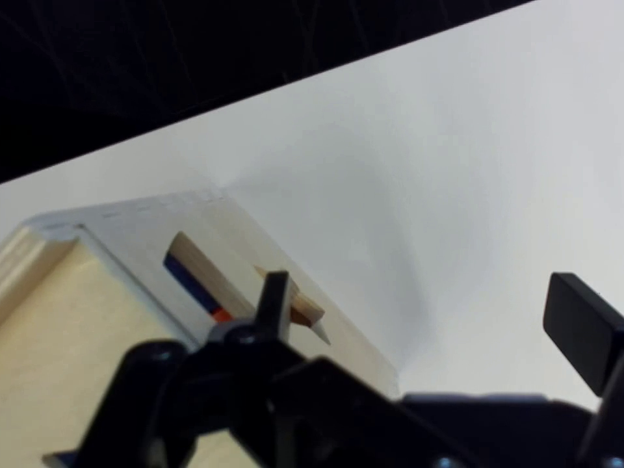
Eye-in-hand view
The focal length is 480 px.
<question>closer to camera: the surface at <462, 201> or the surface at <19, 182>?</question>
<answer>the surface at <462, 201></answer>
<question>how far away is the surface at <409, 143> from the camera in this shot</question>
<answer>0.237 metres</answer>
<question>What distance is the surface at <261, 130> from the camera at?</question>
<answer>0.248 metres</answer>
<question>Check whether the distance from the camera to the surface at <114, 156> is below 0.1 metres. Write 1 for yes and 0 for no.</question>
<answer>0</answer>
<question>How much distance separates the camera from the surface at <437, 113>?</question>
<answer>0.233 metres</answer>
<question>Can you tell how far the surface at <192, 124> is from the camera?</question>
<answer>0.255 metres</answer>
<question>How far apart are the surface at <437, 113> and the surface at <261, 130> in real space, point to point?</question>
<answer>0.089 metres</answer>
